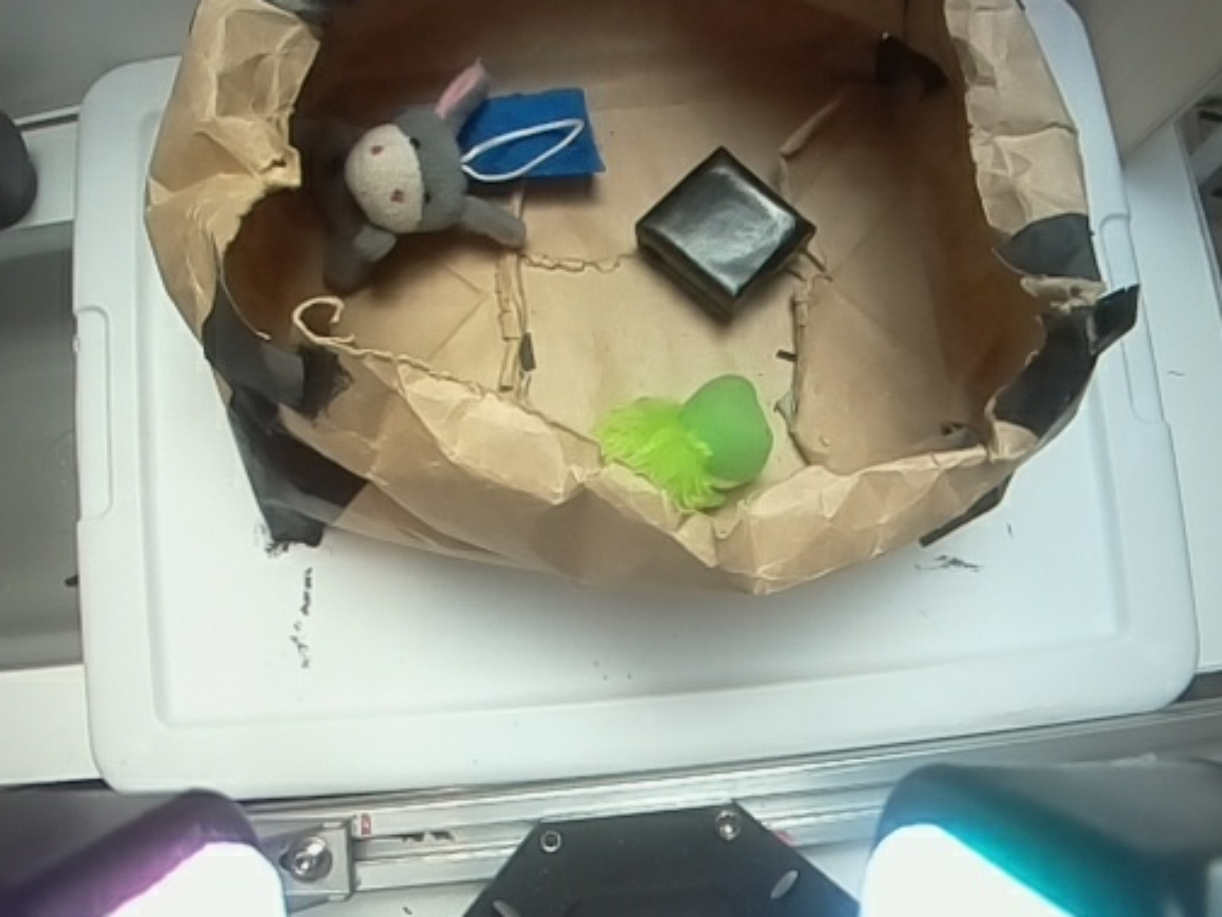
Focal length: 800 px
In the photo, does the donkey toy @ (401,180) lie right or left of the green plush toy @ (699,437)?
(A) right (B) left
B

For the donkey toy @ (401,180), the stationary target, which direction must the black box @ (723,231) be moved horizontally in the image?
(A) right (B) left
B

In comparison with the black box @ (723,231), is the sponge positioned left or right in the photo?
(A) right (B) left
B

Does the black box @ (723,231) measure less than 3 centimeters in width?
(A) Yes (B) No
B

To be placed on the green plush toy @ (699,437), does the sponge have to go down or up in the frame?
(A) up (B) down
B

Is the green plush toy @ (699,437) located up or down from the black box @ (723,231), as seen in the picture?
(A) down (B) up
A

